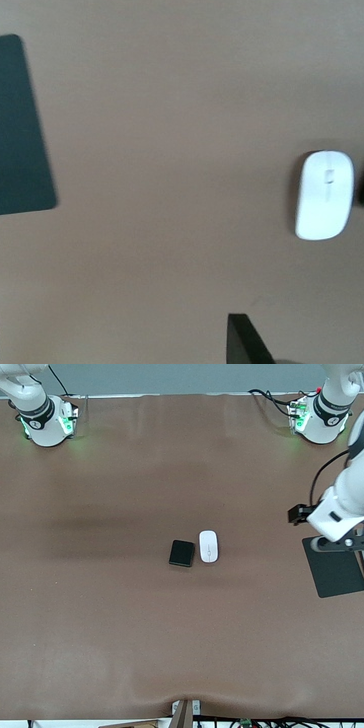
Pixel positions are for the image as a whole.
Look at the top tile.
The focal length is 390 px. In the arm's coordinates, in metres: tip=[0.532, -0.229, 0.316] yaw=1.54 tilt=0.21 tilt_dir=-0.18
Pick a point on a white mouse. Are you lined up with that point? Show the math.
White mouse: pixel (325, 194)
Where the gripper would land: (135, 159)
Error right in the image ≈ 0.218 m
Error up in the image ≈ -0.036 m
Image right, in the arm's axes = (cos(yaw), sin(yaw)) = (cos(1.54), sin(1.54)) = (0.031, 1.000)
Image up, in the arm's axes = (-sin(yaw), cos(yaw)) = (-1.000, 0.031)
Move = error right × image right + error up × image up = 0.218 × (0.031, 1.000) + (-0.036) × (-1.000, 0.031) = (0.043, 0.217) m
New position = tip + move = (0.532, -0.229) + (0.043, 0.217) = (0.575, -0.012) m
Distance to move = √(0.043² + 0.217²) = 0.221 m
Lined up (within 0.02 m)? 0.221 ≥ 0.02, so no
